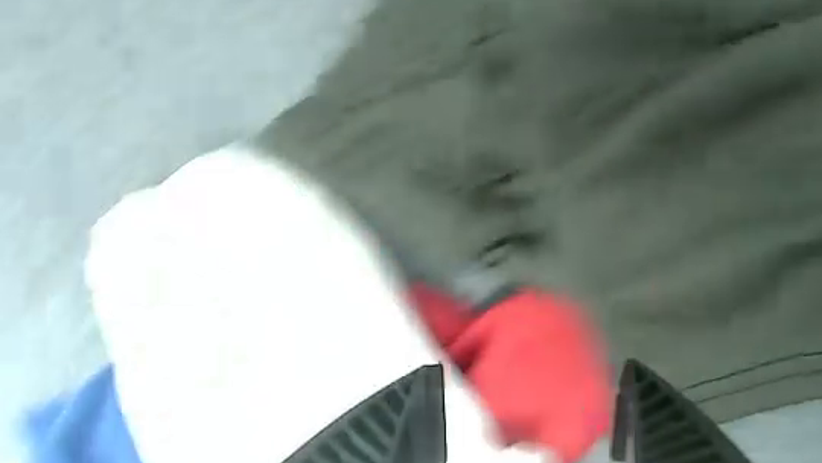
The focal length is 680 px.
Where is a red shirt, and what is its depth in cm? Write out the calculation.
Location: (527, 358)
Endpoints: (471, 389), (581, 314)
Size in pixels = √((581 − 471)² + (389 − 314)²) = 133 px
Actual size ≈ 5.0 cm
Depth = focal length × actual size / size in pixels = 680 × 5.0 / 133 = 25.6 cm
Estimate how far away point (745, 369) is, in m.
0.265
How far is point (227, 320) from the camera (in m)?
0.281
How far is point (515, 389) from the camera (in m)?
0.254
